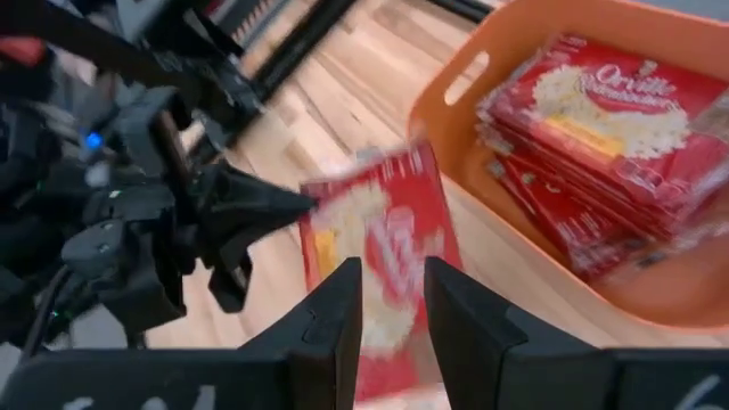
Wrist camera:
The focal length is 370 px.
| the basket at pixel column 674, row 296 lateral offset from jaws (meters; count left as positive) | -0.23 |
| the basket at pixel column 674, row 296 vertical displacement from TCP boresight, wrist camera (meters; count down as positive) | +0.11 |
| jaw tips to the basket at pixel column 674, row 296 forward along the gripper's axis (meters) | 0.15 |
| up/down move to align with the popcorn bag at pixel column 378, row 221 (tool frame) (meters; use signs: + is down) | +0.04 |
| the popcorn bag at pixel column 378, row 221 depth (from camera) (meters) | 0.24 |
